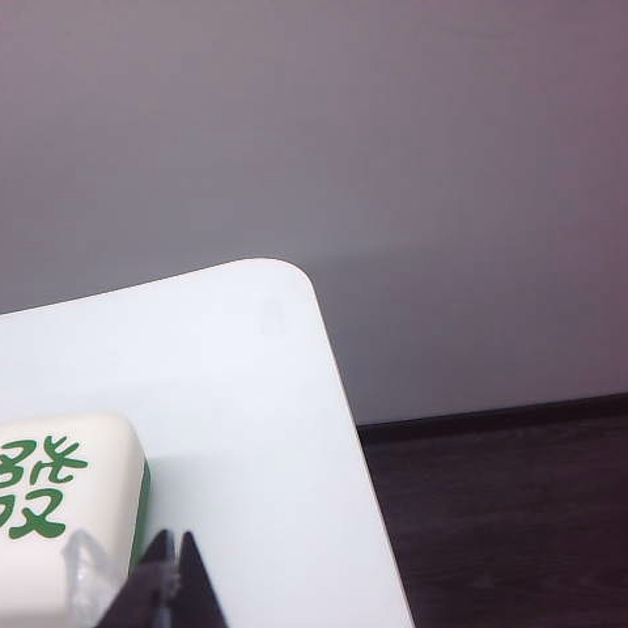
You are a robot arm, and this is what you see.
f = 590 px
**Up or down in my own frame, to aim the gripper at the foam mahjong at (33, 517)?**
down

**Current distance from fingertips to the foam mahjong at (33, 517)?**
7.2 inches

